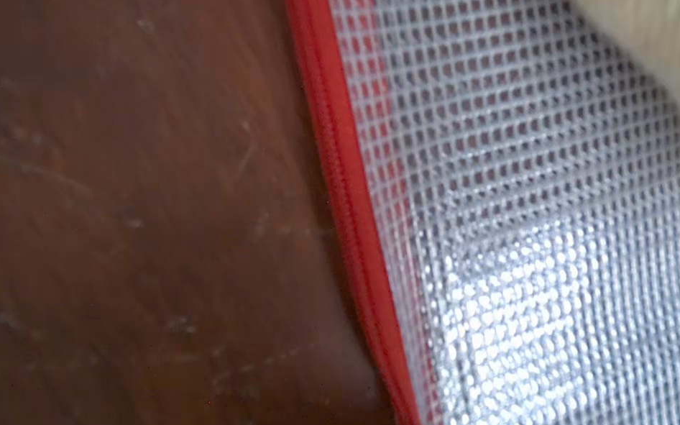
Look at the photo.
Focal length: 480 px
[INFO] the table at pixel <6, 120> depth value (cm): 8.1
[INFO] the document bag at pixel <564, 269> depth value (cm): 9.3
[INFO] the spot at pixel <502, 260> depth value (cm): 9.1
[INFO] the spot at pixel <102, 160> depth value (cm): 8.4
